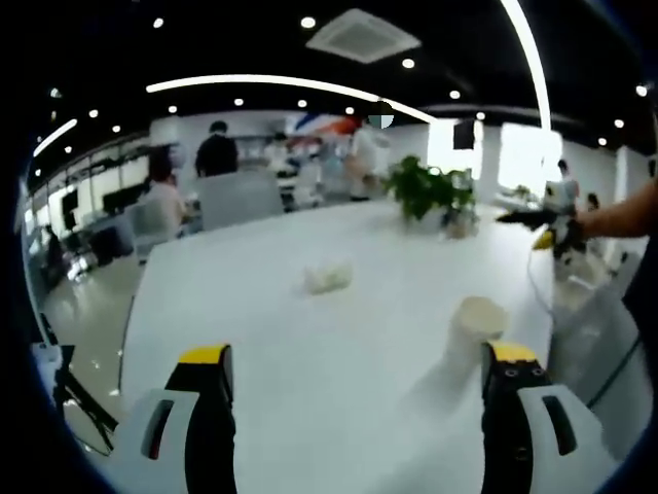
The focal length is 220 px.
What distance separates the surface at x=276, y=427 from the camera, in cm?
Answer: 18.7
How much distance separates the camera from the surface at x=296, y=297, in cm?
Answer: 44.6
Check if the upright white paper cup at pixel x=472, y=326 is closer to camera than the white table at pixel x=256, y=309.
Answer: Yes.
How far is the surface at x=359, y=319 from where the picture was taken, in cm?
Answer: 38.8
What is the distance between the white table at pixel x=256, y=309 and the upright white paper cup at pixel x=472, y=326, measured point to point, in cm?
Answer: 37.9
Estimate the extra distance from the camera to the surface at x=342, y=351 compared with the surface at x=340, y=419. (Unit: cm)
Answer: 10.8
